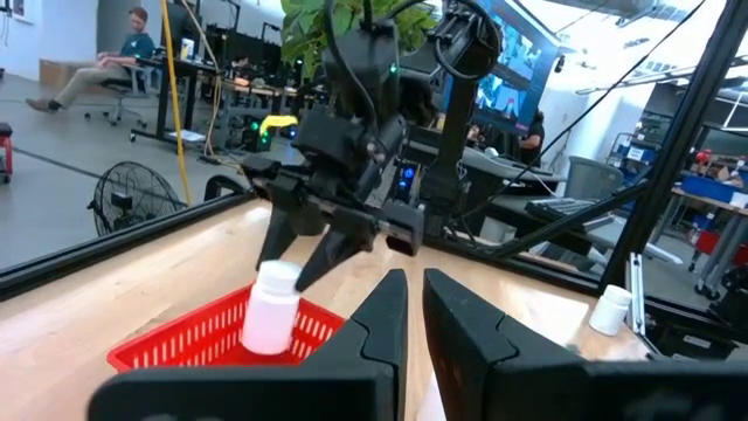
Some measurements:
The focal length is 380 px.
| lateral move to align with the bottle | 95 millimetres to the left |
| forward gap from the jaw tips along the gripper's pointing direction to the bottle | 161 millimetres |
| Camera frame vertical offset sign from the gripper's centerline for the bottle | down |
